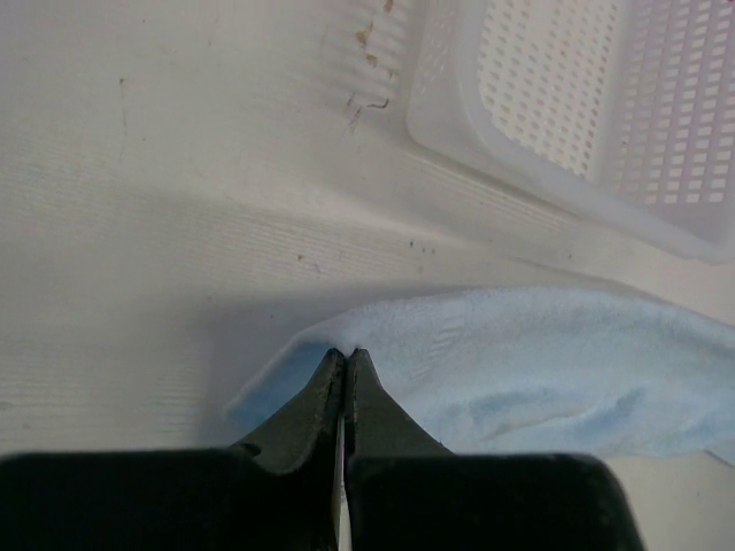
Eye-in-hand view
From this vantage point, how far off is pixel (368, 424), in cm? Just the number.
8.4
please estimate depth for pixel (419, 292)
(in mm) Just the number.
301
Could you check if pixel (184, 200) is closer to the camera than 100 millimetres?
No.
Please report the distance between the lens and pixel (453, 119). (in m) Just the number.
0.191
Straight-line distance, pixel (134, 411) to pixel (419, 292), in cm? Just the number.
17.9
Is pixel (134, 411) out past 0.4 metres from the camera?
No.
